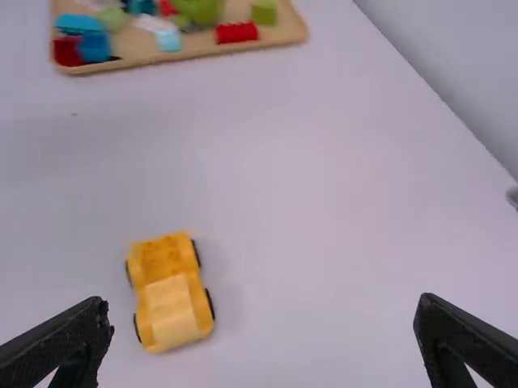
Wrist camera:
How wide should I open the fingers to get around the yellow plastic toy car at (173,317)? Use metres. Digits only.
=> 0.052
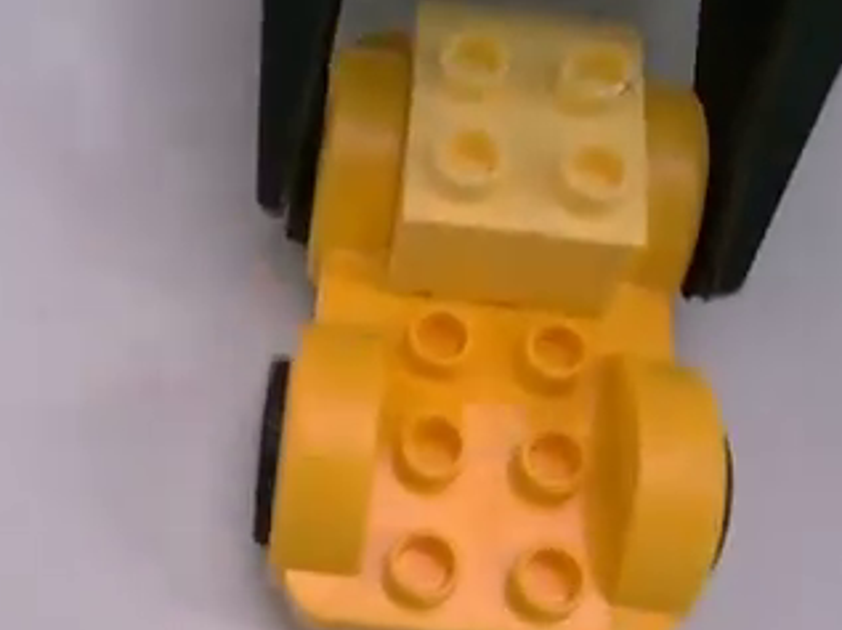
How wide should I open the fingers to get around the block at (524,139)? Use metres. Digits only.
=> 0.032
